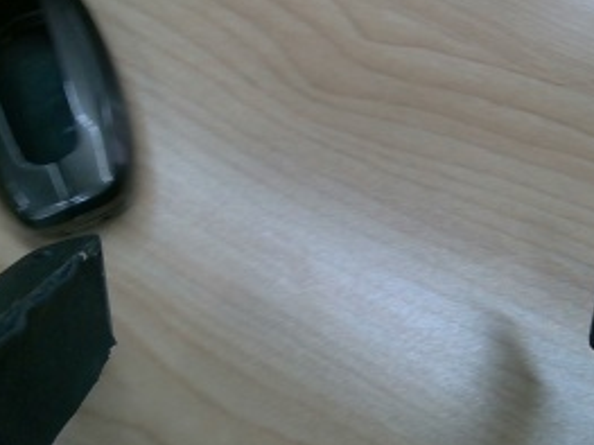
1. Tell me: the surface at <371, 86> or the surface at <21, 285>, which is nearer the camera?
surface at <21, 285>
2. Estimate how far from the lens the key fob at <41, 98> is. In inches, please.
5.0
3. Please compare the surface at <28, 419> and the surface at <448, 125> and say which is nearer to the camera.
surface at <28, 419>
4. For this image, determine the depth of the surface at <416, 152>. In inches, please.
5.3
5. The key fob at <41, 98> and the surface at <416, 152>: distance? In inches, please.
3.9
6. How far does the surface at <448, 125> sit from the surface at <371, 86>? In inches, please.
1.0
